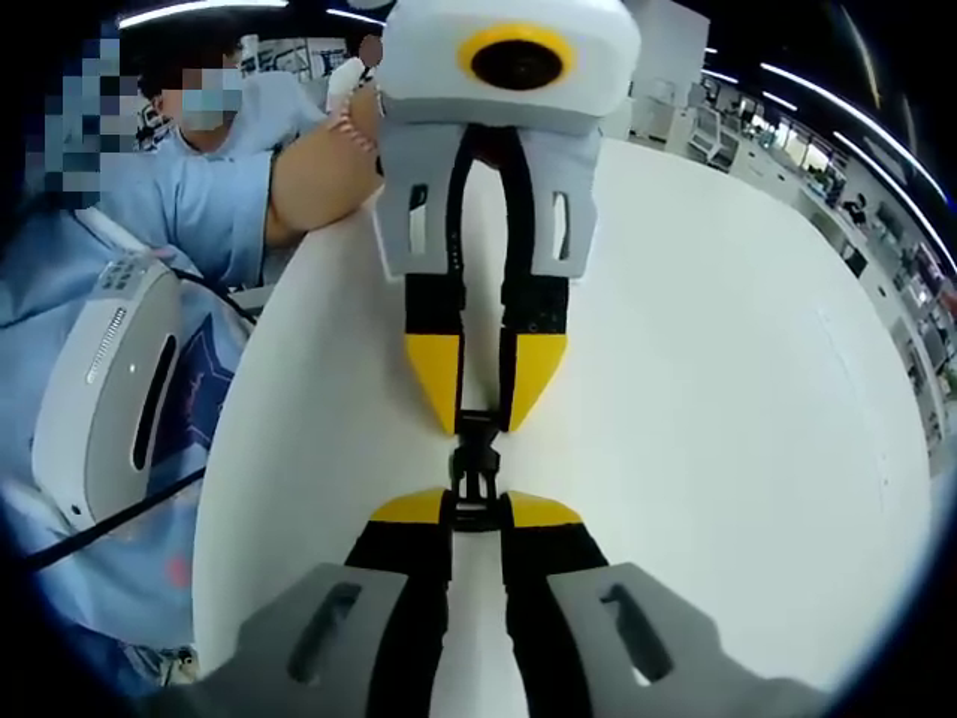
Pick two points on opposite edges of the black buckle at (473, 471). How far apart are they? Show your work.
Actual size ≈ 2.1 cm
Edge pixels: (450, 471), (498, 471)
Size in the image = 498 - 450 = 48 px
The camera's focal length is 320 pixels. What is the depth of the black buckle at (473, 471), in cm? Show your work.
Distance = focal length · actual size / size in the image = 320 · 2.1 / 48 = 14.0 cm
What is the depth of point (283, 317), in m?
0.188
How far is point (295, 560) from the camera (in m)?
0.103
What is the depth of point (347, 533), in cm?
11.4
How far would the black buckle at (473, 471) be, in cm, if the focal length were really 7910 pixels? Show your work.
Distance = focal length · actual size / size in the image = 7910 · 2.1 / 48 = 346.1 cm
